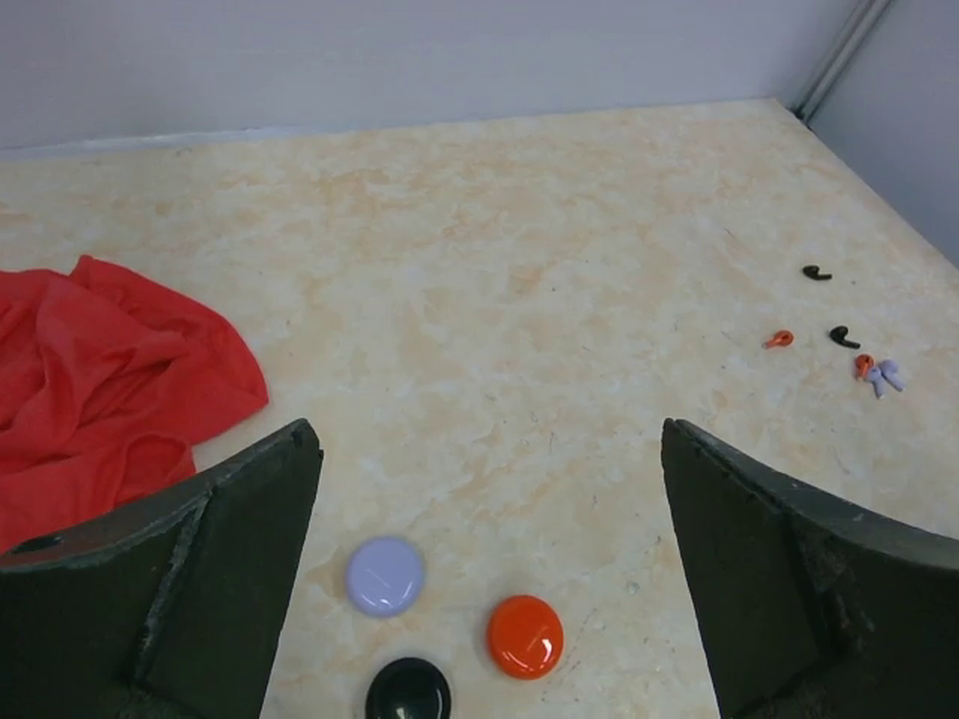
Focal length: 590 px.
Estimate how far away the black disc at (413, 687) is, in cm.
34.0
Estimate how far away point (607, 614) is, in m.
0.393
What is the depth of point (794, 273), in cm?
63.8
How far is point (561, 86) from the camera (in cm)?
71.2
